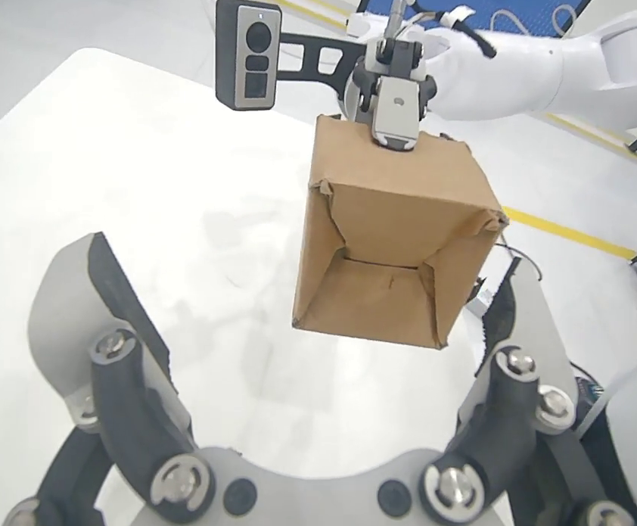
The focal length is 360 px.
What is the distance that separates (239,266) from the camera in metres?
0.394

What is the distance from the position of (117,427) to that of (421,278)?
14.1 centimetres

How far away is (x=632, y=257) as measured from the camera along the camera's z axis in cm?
201.4

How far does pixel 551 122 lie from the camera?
2862mm

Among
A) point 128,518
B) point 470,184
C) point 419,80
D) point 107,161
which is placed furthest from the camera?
point 107,161

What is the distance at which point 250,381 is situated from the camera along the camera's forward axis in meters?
0.332

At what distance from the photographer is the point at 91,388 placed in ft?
0.237

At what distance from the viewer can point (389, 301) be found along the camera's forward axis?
178 mm

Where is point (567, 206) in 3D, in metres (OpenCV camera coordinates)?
(1.488, -0.332, 2.093)

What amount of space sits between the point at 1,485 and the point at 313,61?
14.32 inches

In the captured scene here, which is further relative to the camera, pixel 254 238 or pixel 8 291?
pixel 254 238

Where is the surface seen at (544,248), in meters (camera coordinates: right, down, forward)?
(1.119, -0.070, 1.759)

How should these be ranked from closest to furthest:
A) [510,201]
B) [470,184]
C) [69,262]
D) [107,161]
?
[69,262]
[470,184]
[107,161]
[510,201]

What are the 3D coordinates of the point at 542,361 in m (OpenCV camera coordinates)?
(0.052, 0.023, 0.084)

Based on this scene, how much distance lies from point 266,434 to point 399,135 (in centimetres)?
26.3

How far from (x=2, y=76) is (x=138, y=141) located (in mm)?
1299

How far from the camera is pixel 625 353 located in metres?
1.518

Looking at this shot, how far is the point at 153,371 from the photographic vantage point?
79 mm

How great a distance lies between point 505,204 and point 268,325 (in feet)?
6.165

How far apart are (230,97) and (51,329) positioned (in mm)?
200

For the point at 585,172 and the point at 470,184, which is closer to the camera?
the point at 470,184

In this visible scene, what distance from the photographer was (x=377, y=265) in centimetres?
17.5

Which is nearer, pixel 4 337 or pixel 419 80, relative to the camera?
pixel 419 80
